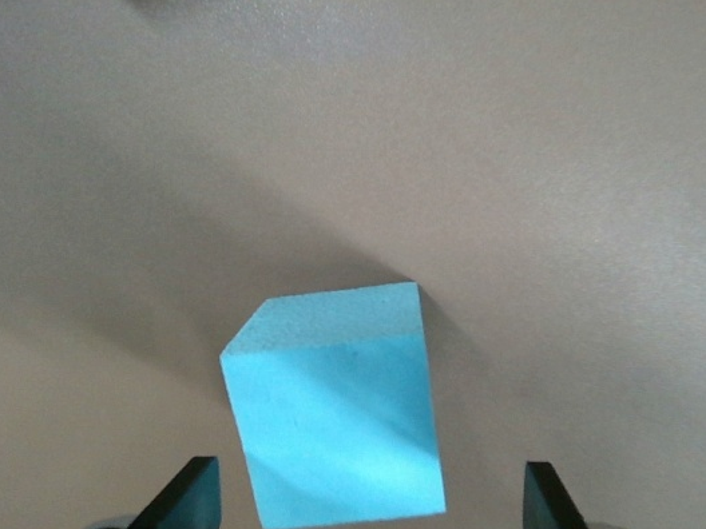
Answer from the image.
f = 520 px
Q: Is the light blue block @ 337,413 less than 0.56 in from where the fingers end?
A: No.
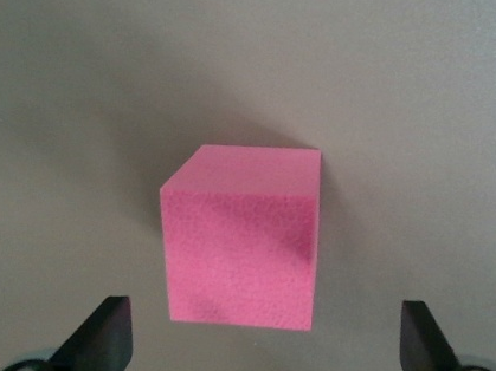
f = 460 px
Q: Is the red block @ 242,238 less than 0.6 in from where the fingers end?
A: No.
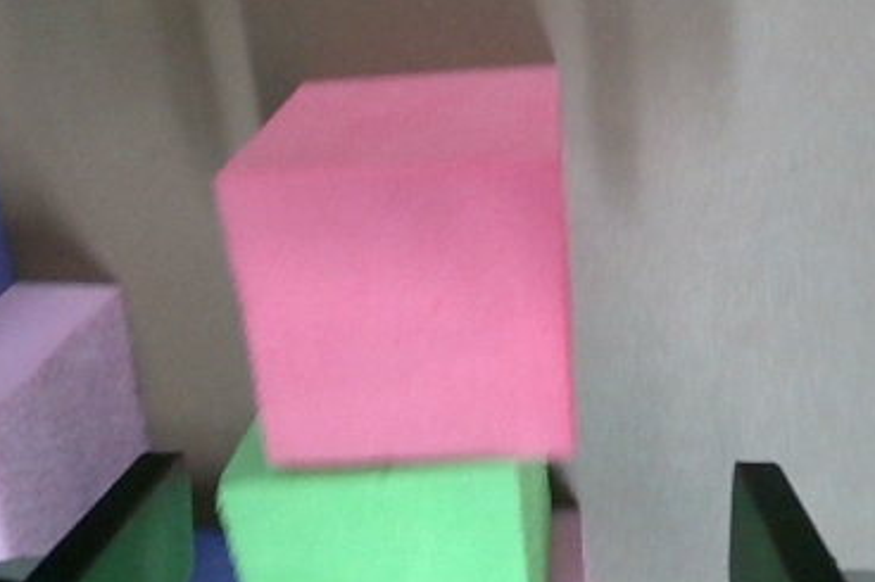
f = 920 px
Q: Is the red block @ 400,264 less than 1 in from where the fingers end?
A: No.
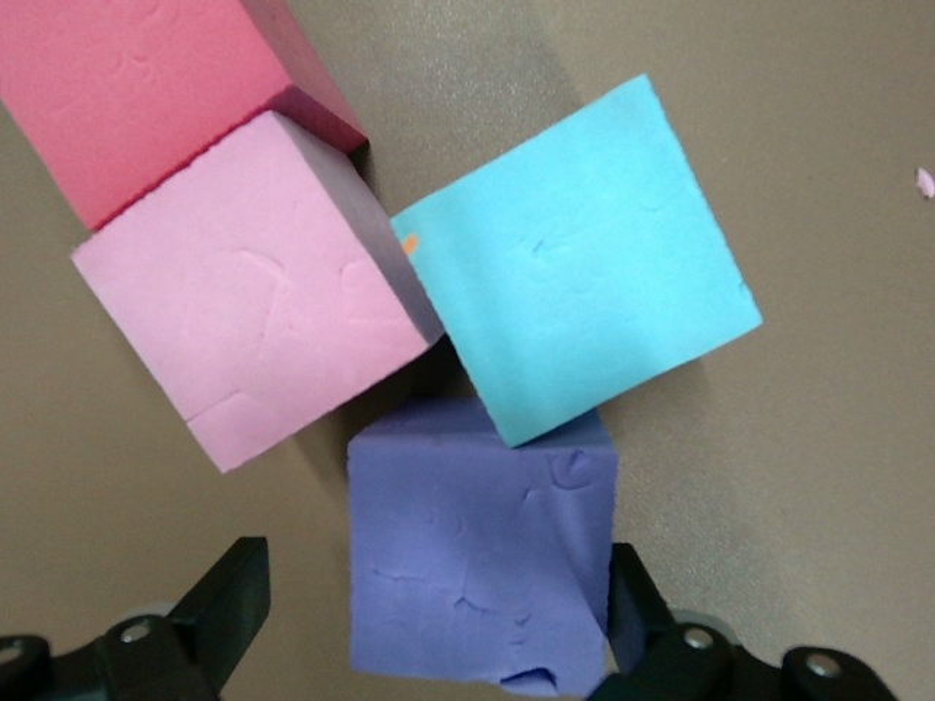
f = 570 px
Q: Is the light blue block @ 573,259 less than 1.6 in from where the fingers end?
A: No.
